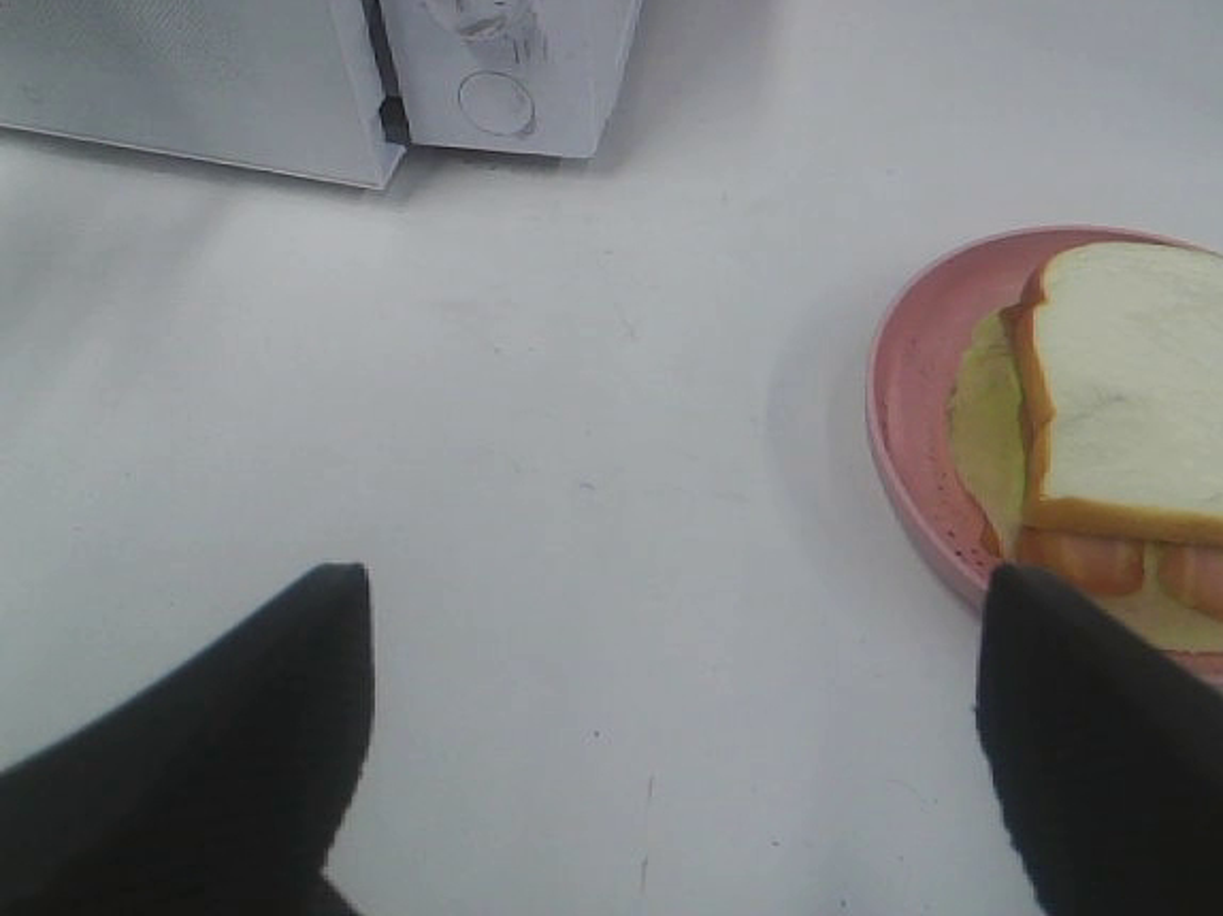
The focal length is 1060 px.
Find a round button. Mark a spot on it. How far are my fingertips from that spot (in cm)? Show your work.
Where the fingertips would meet: pixel (683, 640), depth ≈ 12.0 cm
Round button: pixel (495, 101), depth ≈ 50.1 cm
Ahead = object depth − fingertip depth = 50.1 − 12.0 = 38.1 cm
Right of the fingertips ≈ -8.8 cm
Down from the fingertips ≈ -15.5 cm
Total distance = √(ahead² + right² + down²) = √(38.1² + (-8.8)² + (-15.5)²) = 42.1 cm
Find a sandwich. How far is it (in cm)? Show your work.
Pixel: (1143, 448)
Opposite edges: (1069, 249), (1222, 642)
Apparent span = √((1222 − 1069)² + (642 − 249)²) = 422 px
True span ≈ 15.9 cm
Distance = focal length × true span / apparent span = 1060 × 15.9 / 422 = 39.9 cm
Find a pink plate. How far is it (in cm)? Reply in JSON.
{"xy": [972, 282], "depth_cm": 46.6}
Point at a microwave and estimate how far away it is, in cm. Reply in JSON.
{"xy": [290, 33], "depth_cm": 48.2}
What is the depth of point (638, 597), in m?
0.391
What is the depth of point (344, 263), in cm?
49.9
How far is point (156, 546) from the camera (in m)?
0.402
